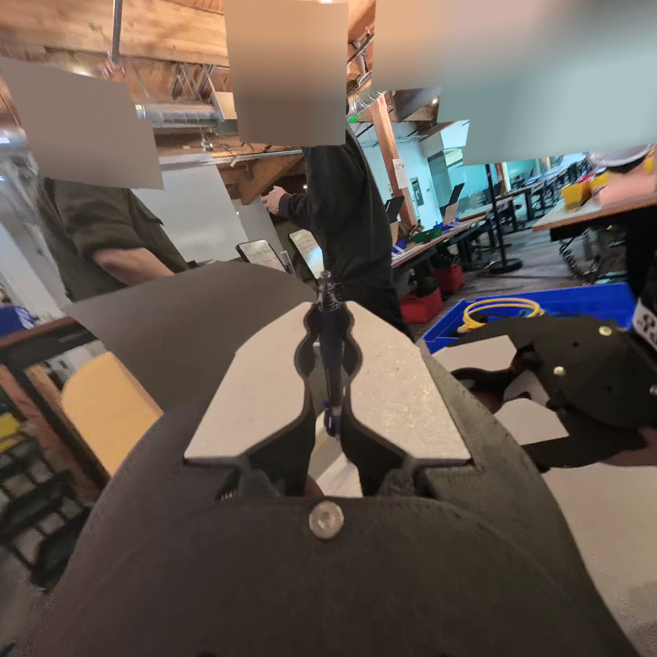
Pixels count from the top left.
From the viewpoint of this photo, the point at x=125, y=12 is 2183 mm away.
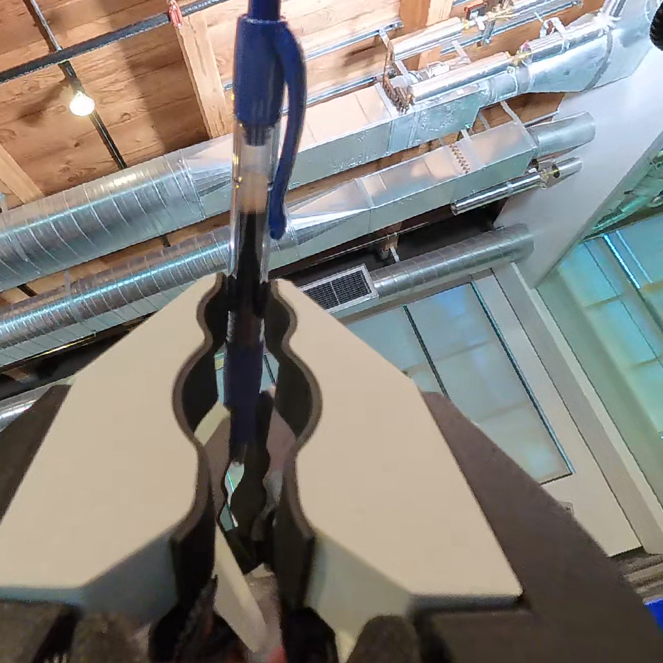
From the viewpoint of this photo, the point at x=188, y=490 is 73 mm away.
